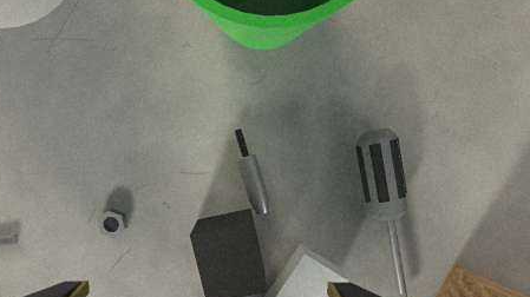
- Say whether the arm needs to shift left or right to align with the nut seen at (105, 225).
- left
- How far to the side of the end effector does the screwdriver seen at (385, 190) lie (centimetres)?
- right: 7.9 cm
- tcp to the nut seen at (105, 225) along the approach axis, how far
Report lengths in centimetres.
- 7.7 cm
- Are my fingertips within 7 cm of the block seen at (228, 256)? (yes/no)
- yes
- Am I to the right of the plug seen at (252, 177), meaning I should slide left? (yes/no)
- no
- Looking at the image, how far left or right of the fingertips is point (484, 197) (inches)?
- right: 5.3 in
